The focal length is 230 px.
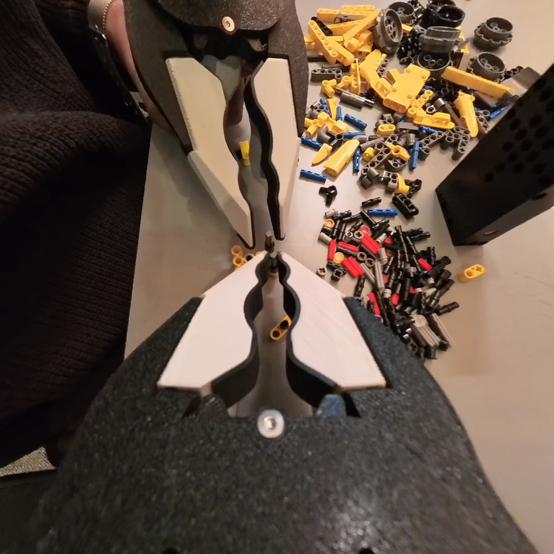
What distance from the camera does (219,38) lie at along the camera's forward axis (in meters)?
0.121

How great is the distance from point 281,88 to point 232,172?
5.7cm

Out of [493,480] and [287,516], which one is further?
[493,480]

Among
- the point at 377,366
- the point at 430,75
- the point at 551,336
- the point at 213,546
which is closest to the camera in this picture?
the point at 213,546

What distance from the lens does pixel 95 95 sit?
0.218 m

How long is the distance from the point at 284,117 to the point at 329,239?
0.283 ft

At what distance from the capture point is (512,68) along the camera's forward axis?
243mm

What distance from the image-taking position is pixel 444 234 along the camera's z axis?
18.9 cm

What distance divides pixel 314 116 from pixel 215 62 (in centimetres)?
12.0

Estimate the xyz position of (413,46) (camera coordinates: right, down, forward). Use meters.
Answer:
(0.147, -0.249, 0.252)

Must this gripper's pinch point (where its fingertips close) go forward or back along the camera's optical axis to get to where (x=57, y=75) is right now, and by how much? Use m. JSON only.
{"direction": "forward", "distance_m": 0.026}

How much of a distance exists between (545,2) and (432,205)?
36.9 cm

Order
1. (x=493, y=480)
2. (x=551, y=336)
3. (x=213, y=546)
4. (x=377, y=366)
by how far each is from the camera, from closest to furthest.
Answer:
(x=213, y=546) → (x=377, y=366) → (x=493, y=480) → (x=551, y=336)

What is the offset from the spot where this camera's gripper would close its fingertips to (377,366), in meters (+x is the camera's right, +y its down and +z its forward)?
(0.030, 0.041, -0.083)

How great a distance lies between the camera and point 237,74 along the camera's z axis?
5.62 inches

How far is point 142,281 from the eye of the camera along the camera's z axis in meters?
0.176

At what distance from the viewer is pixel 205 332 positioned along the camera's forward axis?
8.0 centimetres

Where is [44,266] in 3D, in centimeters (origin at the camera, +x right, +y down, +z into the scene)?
(-15.9, -0.7, 15.9)

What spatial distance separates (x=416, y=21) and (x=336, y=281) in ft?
1.125

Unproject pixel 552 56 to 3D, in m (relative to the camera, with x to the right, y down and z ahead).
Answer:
(0.310, -0.249, 0.262)

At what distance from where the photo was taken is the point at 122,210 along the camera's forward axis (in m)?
0.197

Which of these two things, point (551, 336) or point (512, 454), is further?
point (551, 336)

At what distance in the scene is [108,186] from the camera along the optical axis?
19.1 centimetres

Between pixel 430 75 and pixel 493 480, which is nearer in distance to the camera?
pixel 493 480

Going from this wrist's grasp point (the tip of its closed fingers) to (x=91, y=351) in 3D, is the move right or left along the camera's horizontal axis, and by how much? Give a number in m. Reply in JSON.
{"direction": "left", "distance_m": 0.144}

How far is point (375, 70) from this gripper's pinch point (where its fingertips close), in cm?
24.0

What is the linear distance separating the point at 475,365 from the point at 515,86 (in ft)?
0.902
